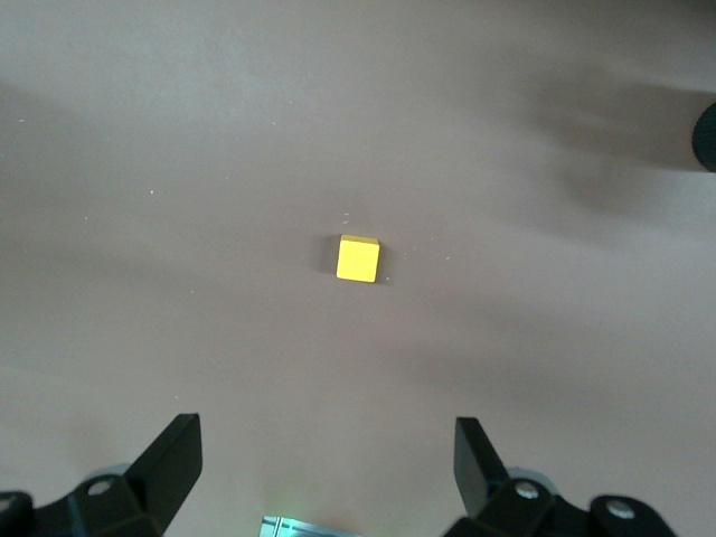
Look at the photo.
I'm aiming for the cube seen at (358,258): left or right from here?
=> right
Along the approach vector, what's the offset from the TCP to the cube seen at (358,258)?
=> 389 mm
